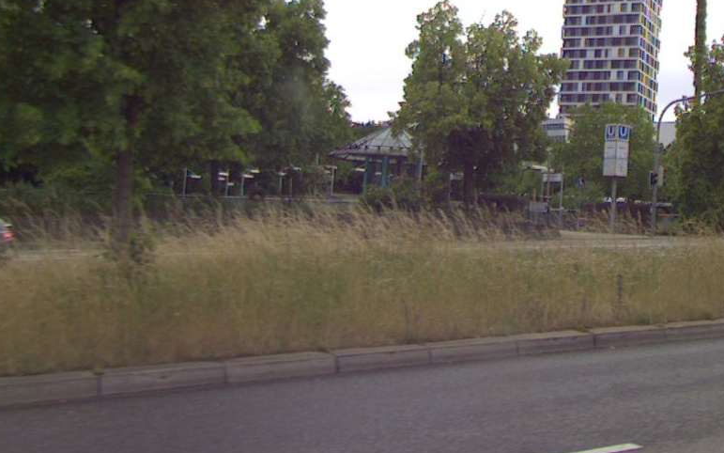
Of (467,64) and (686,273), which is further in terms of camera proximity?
(467,64)

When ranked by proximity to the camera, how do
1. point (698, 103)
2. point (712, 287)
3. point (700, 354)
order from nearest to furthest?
point (700, 354) → point (712, 287) → point (698, 103)

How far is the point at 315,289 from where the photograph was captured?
1008 cm

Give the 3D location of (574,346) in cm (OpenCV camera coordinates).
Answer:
(218, 118, 942)

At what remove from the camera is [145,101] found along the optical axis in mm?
9917

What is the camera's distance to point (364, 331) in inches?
355

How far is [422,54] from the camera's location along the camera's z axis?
120 ft

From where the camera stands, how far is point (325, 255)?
36.5 feet

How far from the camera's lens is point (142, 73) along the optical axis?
925 centimetres

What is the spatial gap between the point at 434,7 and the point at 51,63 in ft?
93.9

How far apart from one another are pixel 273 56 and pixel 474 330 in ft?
73.2

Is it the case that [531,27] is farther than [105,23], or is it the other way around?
[531,27]

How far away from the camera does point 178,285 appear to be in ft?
29.7

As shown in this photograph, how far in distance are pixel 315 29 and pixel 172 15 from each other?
2149cm

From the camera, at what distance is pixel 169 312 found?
8619mm

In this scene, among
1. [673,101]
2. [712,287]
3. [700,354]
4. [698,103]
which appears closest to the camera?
[700,354]

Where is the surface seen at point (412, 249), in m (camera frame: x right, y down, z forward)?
(0.66, 0.28, 11.83)

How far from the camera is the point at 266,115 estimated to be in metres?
32.1

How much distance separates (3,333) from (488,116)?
99.7ft

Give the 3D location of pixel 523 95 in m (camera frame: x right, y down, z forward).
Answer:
(6.41, -4.98, 36.06)

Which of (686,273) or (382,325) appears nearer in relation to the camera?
(382,325)

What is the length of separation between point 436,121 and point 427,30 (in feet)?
14.0

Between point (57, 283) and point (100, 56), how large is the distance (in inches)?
86.3
